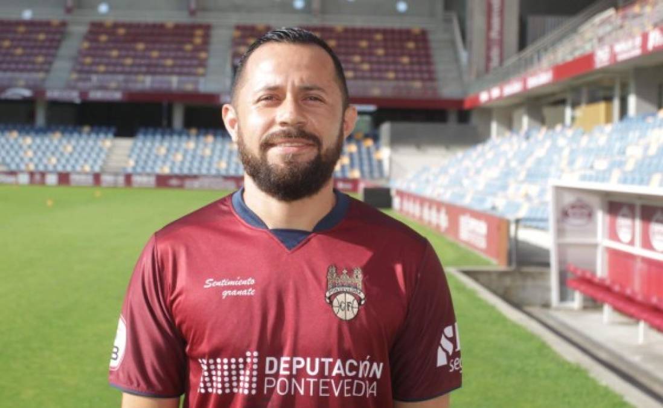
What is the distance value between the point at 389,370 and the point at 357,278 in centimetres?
29

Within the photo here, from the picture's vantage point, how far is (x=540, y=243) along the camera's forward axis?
15.4 m

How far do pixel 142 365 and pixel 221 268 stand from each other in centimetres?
35

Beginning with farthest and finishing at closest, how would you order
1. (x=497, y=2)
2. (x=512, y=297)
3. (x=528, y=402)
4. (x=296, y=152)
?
(x=497, y=2) → (x=512, y=297) → (x=528, y=402) → (x=296, y=152)

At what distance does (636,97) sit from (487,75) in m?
14.7

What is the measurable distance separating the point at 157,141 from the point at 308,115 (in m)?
43.1

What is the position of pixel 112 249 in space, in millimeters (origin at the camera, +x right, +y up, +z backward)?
(-4125, -854, -14555)

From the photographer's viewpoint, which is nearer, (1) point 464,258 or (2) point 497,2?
(1) point 464,258

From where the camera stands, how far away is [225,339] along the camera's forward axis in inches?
82.0

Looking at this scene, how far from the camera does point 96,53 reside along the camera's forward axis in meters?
47.3

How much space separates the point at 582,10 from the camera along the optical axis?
3741cm

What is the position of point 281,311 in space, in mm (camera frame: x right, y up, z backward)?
(-136, -291, -2090)

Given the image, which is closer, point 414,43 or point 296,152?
point 296,152

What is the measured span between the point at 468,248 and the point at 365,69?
1248 inches

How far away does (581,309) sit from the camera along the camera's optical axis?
10.9 m

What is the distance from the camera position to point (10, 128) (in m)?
45.0

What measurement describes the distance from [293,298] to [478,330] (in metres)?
6.24

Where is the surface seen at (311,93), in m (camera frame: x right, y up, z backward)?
(-0.05, 0.30, -2.11)

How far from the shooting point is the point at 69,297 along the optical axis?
382 inches

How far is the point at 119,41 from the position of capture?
48562 millimetres

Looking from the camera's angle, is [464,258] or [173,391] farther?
[464,258]

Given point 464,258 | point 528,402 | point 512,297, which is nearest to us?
point 528,402

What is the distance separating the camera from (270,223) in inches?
86.3
